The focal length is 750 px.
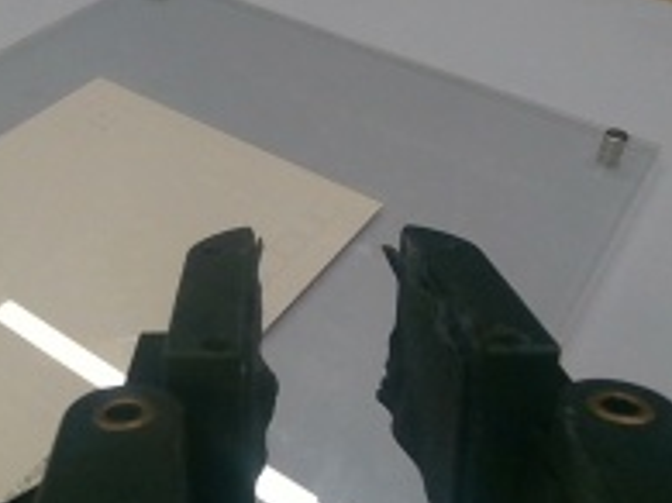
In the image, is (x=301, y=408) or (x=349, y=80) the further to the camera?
(x=349, y=80)

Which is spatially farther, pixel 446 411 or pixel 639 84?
pixel 639 84

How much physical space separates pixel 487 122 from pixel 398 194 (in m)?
0.06

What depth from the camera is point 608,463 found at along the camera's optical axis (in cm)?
6.4

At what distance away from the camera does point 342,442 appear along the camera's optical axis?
0.643 feet

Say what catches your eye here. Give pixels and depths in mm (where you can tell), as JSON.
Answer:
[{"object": "clear acrylic plate", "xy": [466, 118]}, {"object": "cream sheet", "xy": [1, 294], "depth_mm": 218}]

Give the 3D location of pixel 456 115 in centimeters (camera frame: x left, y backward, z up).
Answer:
(-4.8, -30.7, 5.5)

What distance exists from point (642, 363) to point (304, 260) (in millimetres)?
104

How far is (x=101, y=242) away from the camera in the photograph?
0.781ft

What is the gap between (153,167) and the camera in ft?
0.88

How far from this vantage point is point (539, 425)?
7.6 centimetres

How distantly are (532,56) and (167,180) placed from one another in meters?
0.18

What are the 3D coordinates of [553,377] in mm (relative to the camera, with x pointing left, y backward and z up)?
(-21, -75, -12)

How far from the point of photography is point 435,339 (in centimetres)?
8.4

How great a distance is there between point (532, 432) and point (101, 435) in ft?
0.14

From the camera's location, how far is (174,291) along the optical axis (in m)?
0.23

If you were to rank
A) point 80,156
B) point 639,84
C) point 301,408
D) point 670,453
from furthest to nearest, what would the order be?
point 639,84, point 80,156, point 301,408, point 670,453

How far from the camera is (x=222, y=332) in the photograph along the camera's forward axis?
77 millimetres
